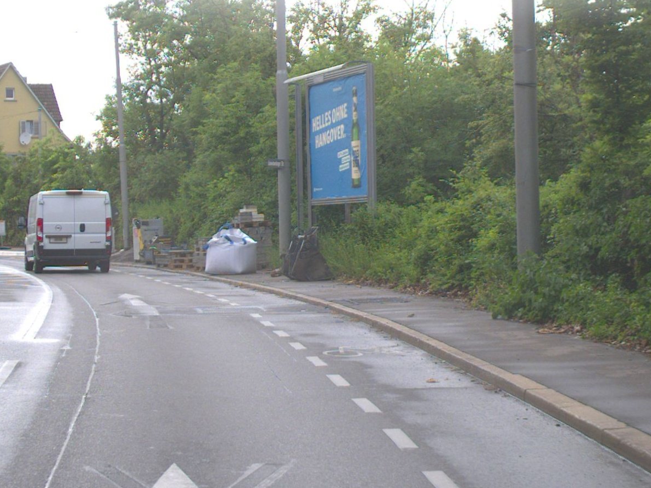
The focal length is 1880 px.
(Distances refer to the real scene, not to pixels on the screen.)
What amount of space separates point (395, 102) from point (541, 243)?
19446 millimetres

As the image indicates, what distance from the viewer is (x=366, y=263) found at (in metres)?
36.0

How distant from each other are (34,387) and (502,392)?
388 cm

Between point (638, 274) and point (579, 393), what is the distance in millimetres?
6370

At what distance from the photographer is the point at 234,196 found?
55.7 meters

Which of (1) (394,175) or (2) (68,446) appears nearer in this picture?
(2) (68,446)

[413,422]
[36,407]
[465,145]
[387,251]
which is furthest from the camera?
[465,145]

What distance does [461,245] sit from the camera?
2896 centimetres

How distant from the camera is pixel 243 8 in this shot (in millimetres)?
73065

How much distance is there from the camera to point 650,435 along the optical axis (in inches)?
452

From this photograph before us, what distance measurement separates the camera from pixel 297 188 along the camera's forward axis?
140 ft

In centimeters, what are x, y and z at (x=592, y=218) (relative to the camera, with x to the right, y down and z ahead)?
(309, -29, 2190)

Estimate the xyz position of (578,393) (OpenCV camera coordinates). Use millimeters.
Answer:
(1863, 1096, 13931)

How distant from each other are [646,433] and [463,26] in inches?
1354

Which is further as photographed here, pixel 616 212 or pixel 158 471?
pixel 616 212

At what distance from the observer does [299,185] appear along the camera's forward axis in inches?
1681

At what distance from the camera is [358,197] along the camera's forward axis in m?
40.2

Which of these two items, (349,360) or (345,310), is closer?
(349,360)

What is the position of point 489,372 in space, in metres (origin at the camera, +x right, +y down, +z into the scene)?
(1.41, 1.10, 16.21)

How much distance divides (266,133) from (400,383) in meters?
36.3

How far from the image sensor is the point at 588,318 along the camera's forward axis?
19552 millimetres

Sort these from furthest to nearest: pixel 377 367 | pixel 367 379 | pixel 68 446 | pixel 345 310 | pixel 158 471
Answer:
pixel 345 310
pixel 377 367
pixel 367 379
pixel 68 446
pixel 158 471

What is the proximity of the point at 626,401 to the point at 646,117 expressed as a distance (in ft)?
28.7
